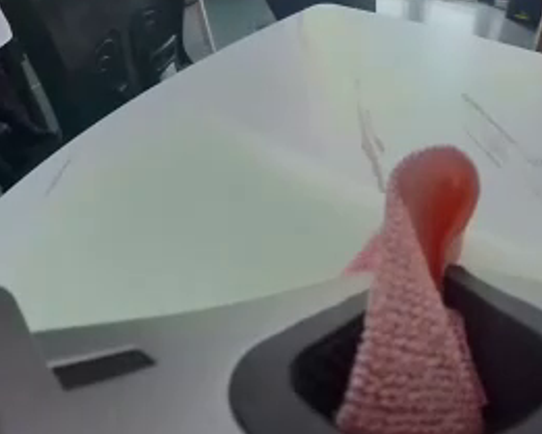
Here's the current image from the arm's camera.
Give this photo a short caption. A gripper camera's view of a pink cloth over a white table.
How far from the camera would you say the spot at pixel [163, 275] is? 0.231 m
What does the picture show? A pinkish-red textured cloth sits folded over at the gripper, above a white tabletop with dark chairs in the background.
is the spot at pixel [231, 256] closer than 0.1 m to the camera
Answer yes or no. no
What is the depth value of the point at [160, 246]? 0.246 m
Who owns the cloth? The photo can't show who owns it.
